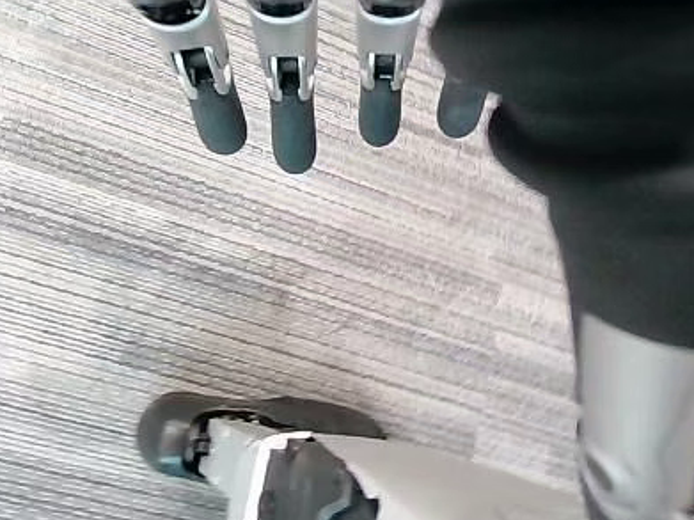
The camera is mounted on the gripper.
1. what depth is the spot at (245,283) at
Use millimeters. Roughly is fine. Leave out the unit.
433
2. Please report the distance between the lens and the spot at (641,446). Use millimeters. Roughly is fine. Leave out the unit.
70
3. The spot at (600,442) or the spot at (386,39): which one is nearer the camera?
spot at (600,442)
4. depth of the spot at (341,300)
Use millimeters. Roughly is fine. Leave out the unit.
450
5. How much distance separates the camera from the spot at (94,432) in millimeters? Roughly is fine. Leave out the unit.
396
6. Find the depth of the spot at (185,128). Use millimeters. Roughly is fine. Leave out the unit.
432
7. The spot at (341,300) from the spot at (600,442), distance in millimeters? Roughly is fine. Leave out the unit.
377
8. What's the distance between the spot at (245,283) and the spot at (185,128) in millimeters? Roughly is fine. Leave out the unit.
137
